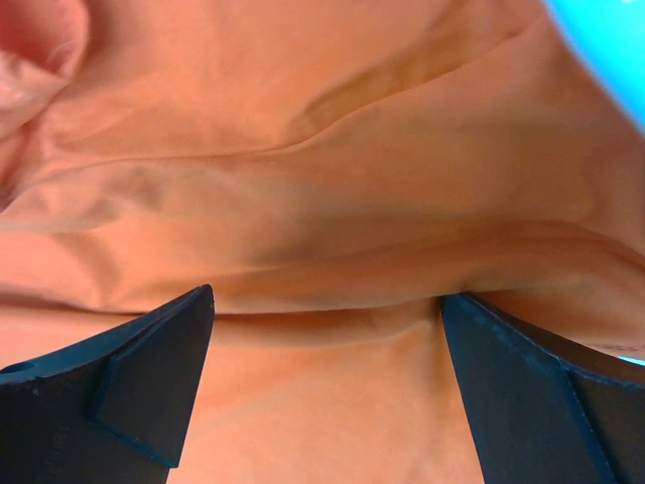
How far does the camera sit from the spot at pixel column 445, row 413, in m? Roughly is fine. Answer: Around 0.18 m.
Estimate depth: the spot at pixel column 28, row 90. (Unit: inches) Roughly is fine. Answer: I'd say 5 in.
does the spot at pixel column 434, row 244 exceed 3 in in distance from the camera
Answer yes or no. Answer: Yes
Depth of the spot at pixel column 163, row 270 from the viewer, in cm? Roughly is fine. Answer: Close to 17 cm.
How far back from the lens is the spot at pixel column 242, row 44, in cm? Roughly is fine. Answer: It's about 13 cm away.
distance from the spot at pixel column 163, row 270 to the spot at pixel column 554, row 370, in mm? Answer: I'd say 153 mm.
